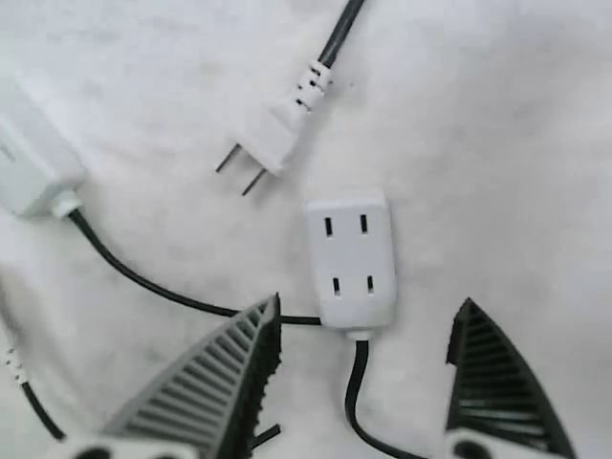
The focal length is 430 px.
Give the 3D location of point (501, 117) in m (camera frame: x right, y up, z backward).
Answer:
(0.068, 0.039, -0.151)

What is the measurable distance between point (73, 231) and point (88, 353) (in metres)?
0.059

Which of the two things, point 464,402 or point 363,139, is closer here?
point 464,402

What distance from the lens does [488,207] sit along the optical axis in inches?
6.31

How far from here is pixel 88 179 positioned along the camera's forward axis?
0.177m

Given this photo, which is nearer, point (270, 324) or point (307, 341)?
point (270, 324)

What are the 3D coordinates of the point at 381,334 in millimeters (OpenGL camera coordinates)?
(31, -44, -180)

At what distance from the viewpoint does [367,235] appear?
161mm

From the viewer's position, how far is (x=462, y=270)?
0.168 metres

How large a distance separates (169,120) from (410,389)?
14.8cm

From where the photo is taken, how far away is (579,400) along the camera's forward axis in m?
0.177

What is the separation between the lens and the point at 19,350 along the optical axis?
0.207m

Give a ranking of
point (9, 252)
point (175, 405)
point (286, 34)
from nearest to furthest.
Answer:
point (175, 405), point (286, 34), point (9, 252)

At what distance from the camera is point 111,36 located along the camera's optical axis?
6.24 inches

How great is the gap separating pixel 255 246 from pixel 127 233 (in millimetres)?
55

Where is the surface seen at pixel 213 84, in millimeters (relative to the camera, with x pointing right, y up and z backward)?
(-34, 53, -159)

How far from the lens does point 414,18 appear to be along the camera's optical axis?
145 millimetres

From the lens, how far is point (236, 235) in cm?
17.6

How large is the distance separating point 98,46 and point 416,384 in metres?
0.184

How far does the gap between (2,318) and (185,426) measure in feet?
0.491

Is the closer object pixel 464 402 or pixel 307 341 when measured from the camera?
pixel 464 402

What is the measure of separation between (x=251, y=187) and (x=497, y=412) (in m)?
0.116

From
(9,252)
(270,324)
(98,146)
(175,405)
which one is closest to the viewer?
(175,405)
